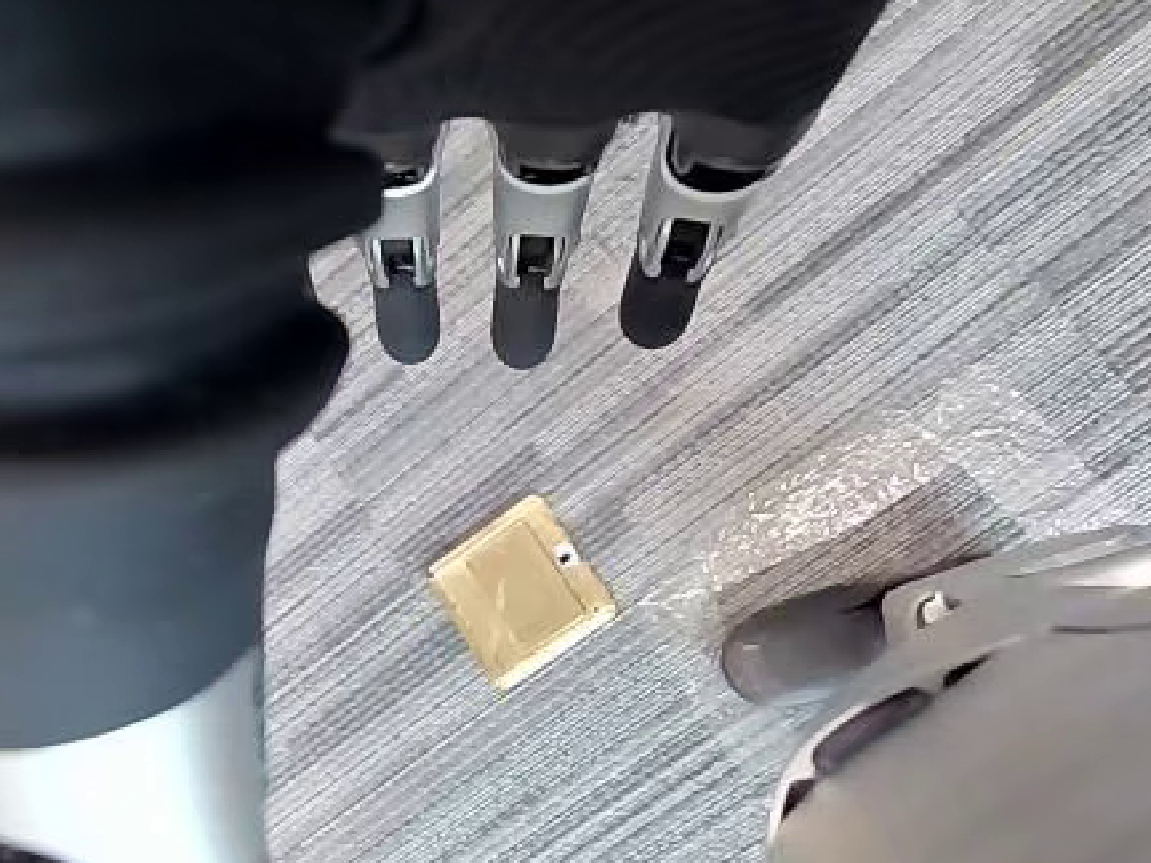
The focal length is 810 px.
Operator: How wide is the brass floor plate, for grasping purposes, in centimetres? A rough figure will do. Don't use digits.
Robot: Eleven centimetres.
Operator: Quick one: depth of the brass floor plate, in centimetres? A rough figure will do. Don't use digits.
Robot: Sixty-one centimetres.
